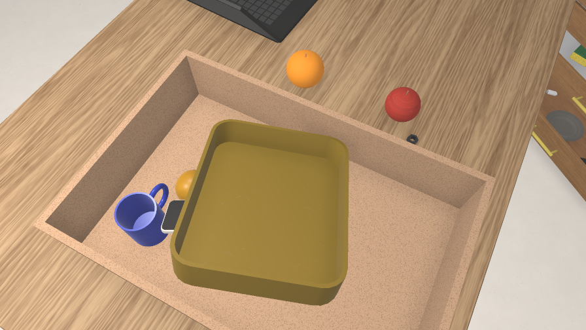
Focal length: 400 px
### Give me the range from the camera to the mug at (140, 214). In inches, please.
Its depth is about 28.9 inches.

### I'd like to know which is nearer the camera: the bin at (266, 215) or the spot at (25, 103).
the bin at (266, 215)

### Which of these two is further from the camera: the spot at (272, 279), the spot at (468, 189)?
I think the spot at (468, 189).

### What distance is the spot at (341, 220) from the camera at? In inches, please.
Depth: 25.2 inches.

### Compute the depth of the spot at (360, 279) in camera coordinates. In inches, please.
The camera is 27.0 inches from the spot at (360, 279).

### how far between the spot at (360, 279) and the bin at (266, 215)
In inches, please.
7.7 inches

